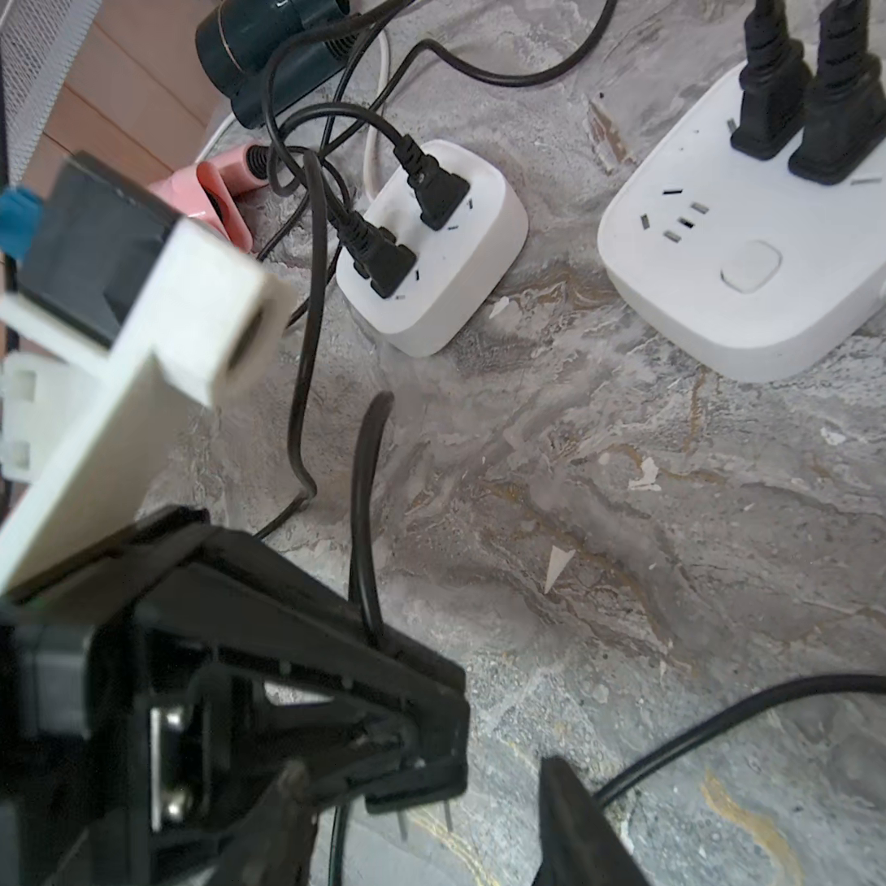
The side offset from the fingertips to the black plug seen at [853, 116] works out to 5 in right.
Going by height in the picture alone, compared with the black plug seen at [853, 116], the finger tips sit lower.
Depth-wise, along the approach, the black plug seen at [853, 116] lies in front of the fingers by 5 in.
